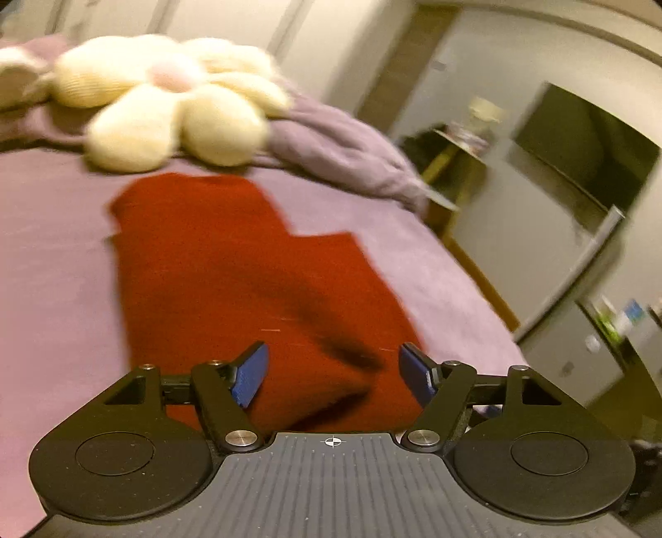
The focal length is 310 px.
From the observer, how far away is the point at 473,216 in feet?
6.66

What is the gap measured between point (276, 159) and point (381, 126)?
295.9 cm

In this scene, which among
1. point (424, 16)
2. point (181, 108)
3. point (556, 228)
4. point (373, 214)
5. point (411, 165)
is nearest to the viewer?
point (181, 108)

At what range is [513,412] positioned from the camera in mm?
64

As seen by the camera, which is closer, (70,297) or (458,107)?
(70,297)

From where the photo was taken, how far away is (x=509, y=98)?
1.73 metres

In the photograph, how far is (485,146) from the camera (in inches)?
68.09

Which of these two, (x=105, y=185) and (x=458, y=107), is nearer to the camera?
(x=105, y=185)

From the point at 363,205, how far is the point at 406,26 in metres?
3.69

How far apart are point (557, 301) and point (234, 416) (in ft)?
5.38

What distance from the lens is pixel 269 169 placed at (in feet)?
1.99

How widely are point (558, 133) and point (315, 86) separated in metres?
1.61

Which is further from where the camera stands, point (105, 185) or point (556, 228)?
point (556, 228)

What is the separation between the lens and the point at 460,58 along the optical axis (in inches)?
84.11

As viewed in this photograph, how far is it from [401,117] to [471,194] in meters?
1.33

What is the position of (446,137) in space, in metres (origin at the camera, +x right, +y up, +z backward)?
(0.744, 0.890, -1.787)

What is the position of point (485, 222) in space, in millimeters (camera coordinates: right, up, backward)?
(1056, 355, -1930)

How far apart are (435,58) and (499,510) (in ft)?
11.13

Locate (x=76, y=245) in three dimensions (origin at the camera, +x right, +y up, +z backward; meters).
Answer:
(-0.290, 0.033, -0.261)

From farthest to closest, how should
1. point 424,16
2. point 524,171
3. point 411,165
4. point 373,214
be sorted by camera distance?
1. point 424,16
2. point 411,165
3. point 524,171
4. point 373,214

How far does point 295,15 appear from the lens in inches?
56.31

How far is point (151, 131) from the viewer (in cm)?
40.9

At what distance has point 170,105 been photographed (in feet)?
1.46
